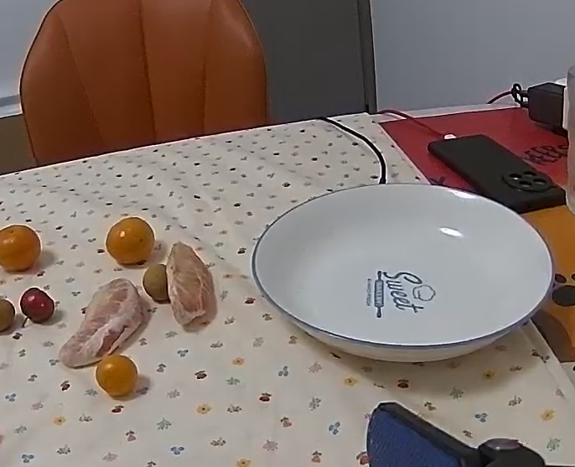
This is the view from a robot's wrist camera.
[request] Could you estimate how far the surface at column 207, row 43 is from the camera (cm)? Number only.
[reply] 115.8
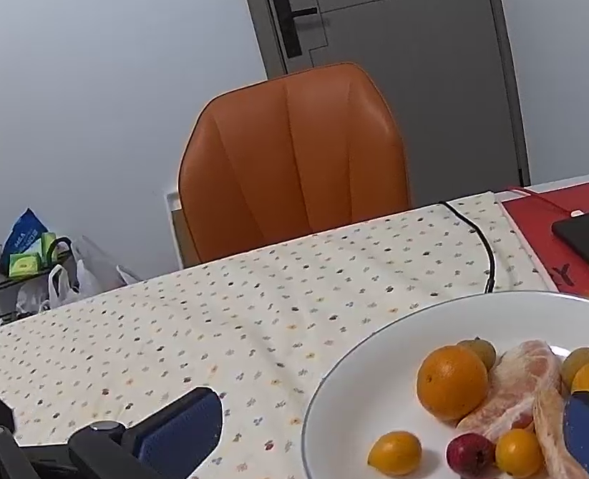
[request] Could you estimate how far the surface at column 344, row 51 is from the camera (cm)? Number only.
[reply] 186.0
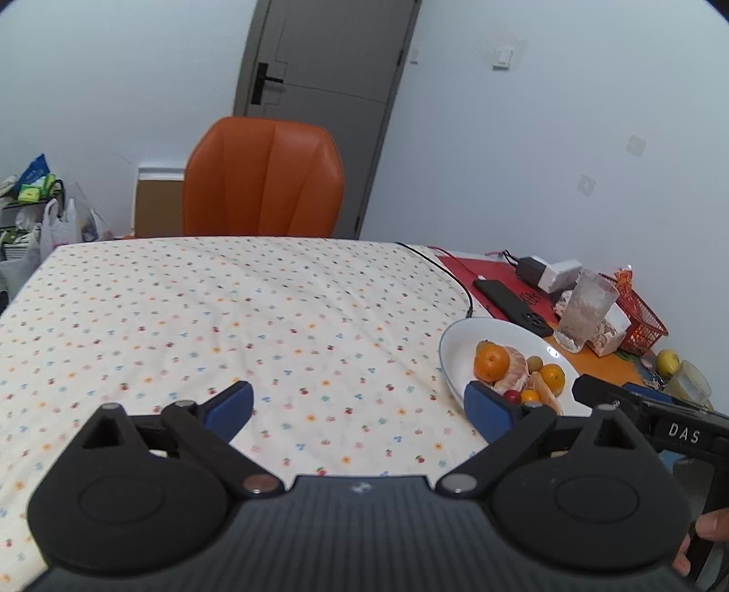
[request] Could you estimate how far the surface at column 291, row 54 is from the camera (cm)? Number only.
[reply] 140.1
